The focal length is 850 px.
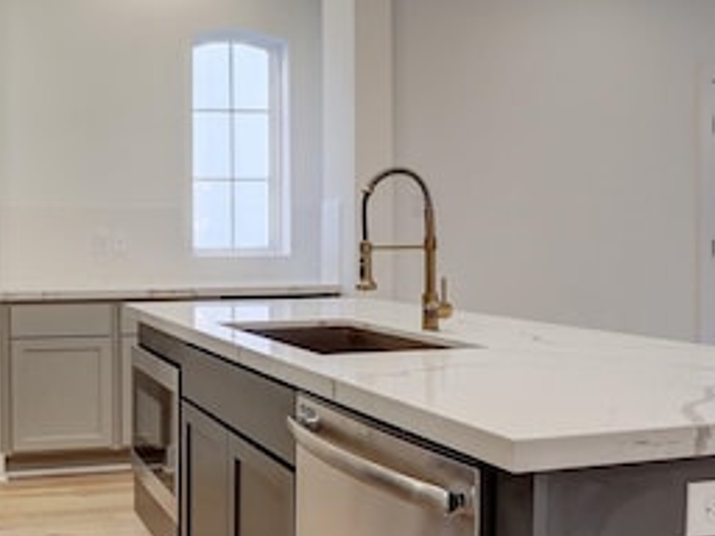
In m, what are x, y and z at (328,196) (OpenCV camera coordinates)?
(-0.19, -0.39, 4.77)

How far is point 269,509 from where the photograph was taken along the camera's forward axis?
1.88m

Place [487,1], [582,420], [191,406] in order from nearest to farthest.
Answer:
[582,420], [191,406], [487,1]

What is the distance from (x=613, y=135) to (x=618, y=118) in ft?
0.33

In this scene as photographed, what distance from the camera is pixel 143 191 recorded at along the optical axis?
451cm

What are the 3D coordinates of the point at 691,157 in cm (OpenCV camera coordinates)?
(181, -63, 544)

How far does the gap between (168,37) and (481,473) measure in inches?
152

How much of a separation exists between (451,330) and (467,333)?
2.5 inches

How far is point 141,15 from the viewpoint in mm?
4476

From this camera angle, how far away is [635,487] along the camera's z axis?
48.9 inches

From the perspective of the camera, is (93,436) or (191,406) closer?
(191,406)

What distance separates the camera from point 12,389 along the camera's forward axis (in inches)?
147

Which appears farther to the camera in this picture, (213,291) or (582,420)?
(213,291)

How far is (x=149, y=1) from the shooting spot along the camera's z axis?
4494mm

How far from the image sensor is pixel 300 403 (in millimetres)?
1675

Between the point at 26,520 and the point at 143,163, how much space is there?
204 cm

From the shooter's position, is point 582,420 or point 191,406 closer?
point 582,420

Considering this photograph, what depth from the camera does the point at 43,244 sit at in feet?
14.0

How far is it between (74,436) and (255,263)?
1474mm

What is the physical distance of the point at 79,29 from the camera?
4320 millimetres

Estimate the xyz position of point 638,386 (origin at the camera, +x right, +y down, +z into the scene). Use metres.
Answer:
(0.43, 0.19, 1.52)

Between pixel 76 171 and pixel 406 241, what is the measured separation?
5.88ft

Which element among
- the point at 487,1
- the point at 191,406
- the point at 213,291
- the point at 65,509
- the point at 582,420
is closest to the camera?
the point at 582,420
